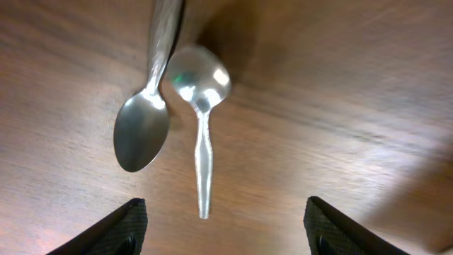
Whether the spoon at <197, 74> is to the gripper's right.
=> no
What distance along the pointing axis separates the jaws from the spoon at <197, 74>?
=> roughly 3.1 cm
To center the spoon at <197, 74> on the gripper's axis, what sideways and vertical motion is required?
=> 1.3 cm left; 4.9 cm up
